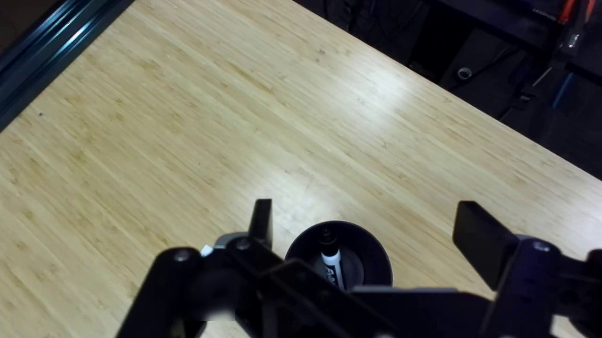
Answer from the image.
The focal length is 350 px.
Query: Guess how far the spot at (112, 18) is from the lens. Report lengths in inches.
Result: 20.2in from the camera.
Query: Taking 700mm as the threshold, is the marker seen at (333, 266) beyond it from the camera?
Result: No
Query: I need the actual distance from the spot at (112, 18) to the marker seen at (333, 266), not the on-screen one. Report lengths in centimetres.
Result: ~48.2cm
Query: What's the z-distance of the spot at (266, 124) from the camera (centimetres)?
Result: Its depth is about 45.2cm.
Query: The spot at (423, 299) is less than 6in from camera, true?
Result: Yes
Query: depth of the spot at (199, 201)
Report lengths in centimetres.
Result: Its depth is about 43.0cm.
